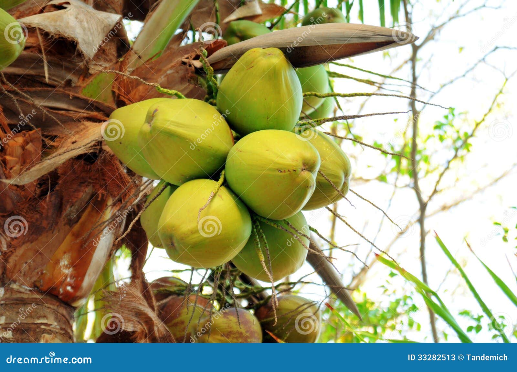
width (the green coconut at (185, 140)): 0.6 ft
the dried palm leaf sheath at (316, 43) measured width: 0.3 ft
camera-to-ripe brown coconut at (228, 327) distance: 6.8 ft
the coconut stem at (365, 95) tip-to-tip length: 1.1 ft
